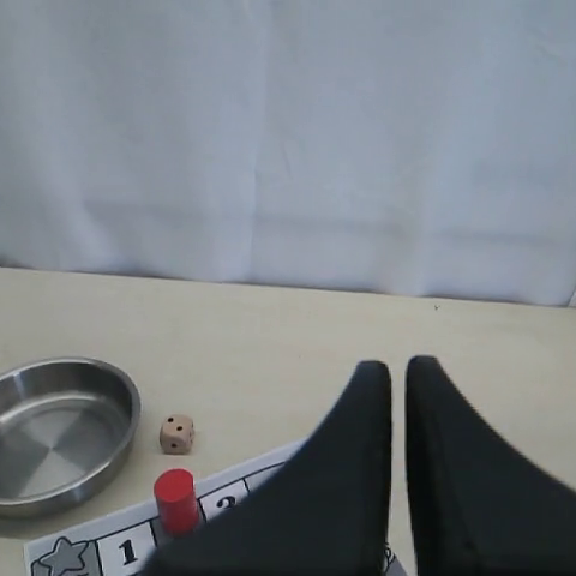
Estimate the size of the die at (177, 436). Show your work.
True size ≈ 4.0 cm
Opposite edges: (177, 414), (177, 454)
Size in pixels = 454 − 414 = 40 px
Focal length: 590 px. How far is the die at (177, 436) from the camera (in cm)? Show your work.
Distance = focal length × true size / size in pixels = 590 × 4.0 / 40 = 59.0 cm
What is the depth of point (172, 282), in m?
0.853
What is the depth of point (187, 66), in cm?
68.6
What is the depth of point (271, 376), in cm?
72.5
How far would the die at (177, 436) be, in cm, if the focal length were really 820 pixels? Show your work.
Distance = focal length × true size / size in pixels = 820 × 4.0 / 40 = 82.0 cm
